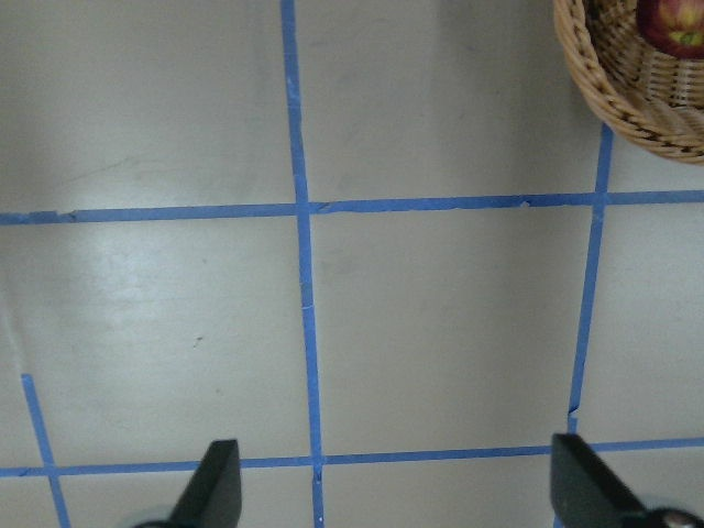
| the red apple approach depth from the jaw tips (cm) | 20.1 |
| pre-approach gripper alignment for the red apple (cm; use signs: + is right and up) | [19.7, 19.9] |
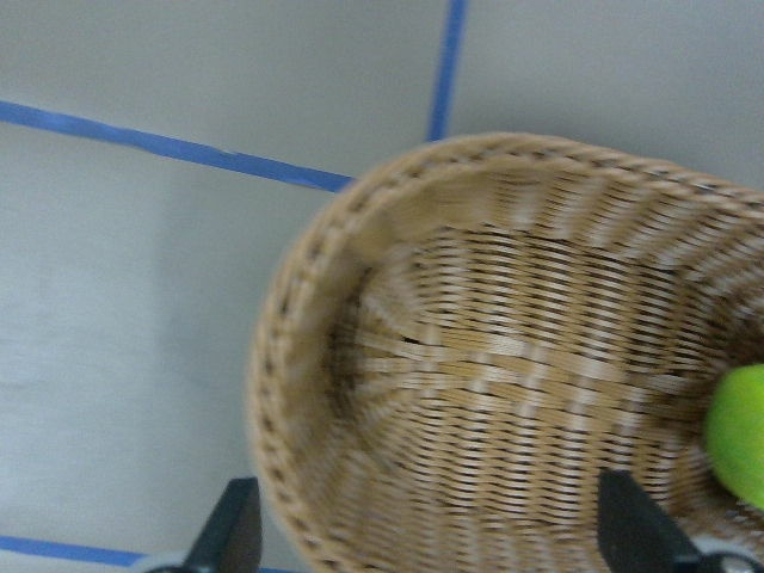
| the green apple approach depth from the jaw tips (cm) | 12.9 |
